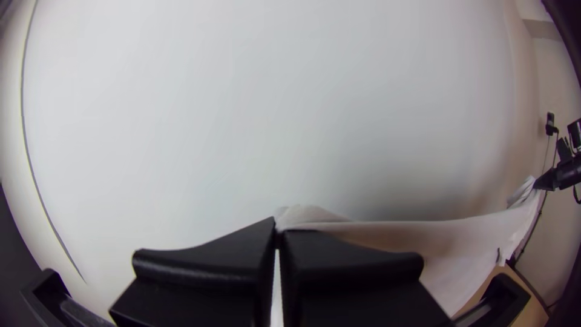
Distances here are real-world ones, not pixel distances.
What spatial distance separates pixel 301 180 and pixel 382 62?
0.927ft

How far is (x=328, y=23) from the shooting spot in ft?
1.004

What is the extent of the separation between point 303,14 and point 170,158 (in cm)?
35.6

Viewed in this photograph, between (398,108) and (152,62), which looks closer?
(152,62)

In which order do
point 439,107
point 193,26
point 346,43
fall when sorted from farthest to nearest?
point 439,107 → point 346,43 → point 193,26

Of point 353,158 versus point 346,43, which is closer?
point 346,43

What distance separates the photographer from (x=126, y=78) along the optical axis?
11.67 inches

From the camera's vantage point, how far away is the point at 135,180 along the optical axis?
35.6 centimetres

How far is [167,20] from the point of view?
0.901 feet

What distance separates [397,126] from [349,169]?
13.6 centimetres

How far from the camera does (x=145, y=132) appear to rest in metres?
0.333

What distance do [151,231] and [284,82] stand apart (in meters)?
0.417

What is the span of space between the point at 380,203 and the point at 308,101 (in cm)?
27.4

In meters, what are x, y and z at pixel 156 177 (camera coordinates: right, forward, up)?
(-0.235, 0.359, -0.022)

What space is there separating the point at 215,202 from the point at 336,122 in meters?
0.272

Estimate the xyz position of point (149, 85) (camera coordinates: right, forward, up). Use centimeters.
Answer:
(-23.1, 30.9, 14.6)

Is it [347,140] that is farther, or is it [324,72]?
[347,140]

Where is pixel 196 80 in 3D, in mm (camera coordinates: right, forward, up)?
(-137, 318, 146)

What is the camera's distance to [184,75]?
0.313m

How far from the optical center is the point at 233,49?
30.9 cm

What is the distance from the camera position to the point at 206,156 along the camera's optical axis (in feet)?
1.177

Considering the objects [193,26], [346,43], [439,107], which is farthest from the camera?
[439,107]

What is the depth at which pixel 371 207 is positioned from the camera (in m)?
0.424
